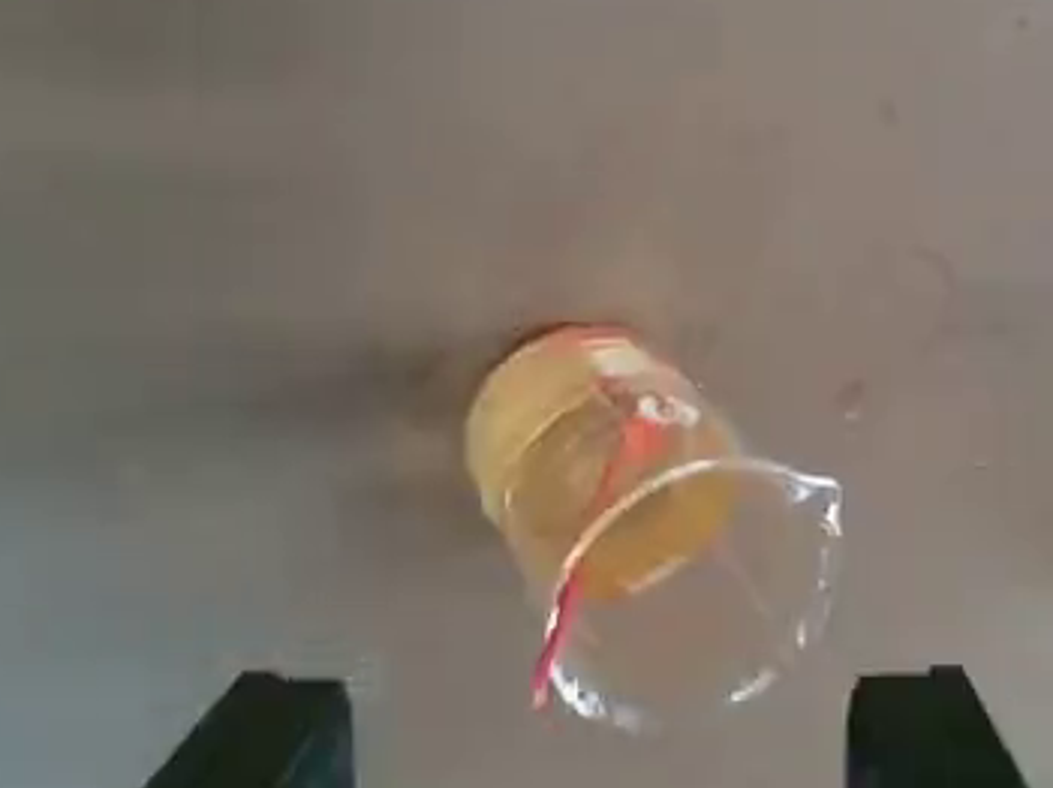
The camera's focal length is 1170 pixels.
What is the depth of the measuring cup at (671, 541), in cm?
32.6
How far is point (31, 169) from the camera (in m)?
0.275
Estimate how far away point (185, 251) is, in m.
0.296
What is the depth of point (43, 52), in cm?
26.7
